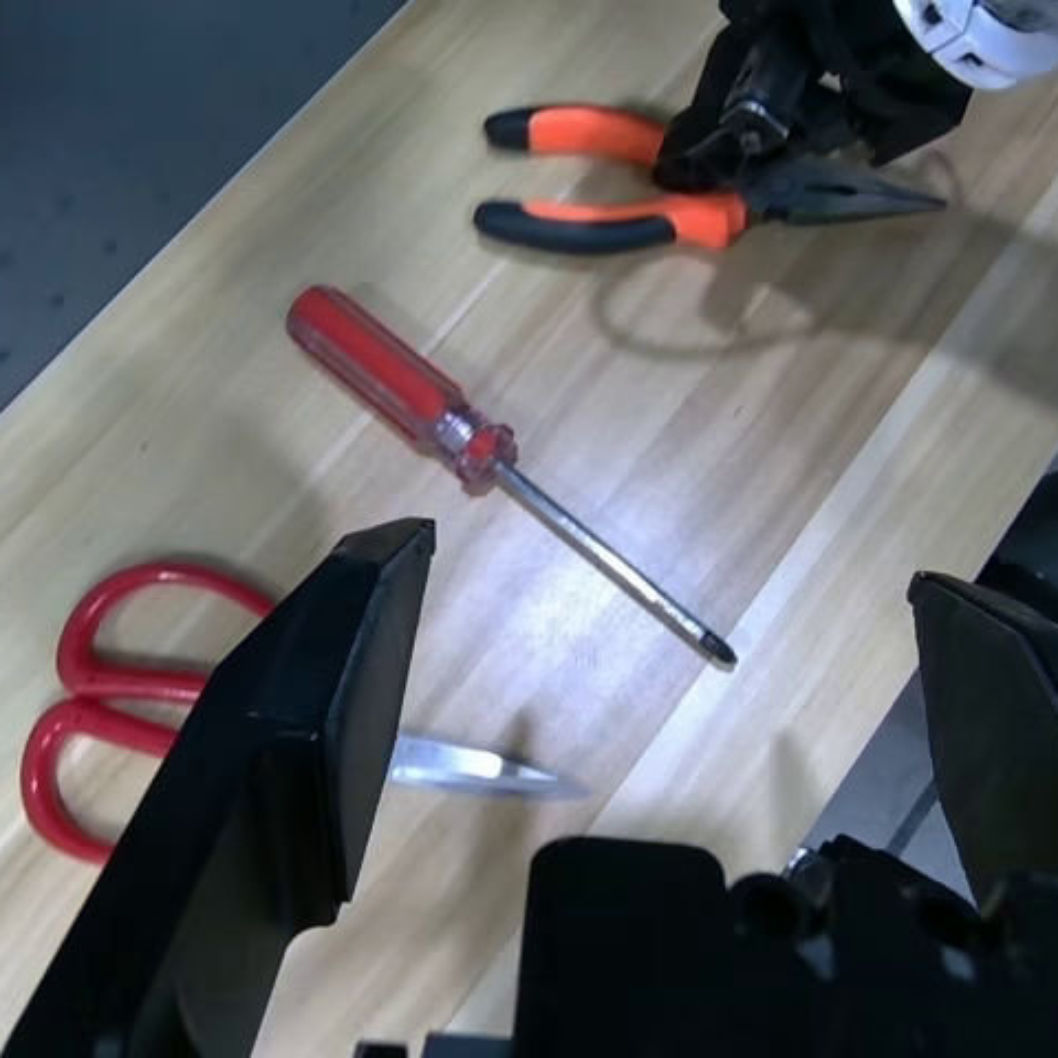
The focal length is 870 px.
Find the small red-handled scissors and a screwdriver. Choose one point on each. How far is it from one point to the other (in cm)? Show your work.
Small red-handled scissors: at (792, 188), depth ≈ 28.5 cm
Screwdriver: at (424, 406), depth ≈ 27.7 cm
Gap across the image ≈ 13.9 cm
Depth gap = 28.5 - 27.7 = 0.8 cm
Distance = sqrt(gap across the image^2 + depth gap^2) = sqrt(13.9^2 + 0.8^2) = 13.9 cm
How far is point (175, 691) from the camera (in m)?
0.27
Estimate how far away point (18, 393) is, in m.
0.27
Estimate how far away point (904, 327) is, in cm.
28.9
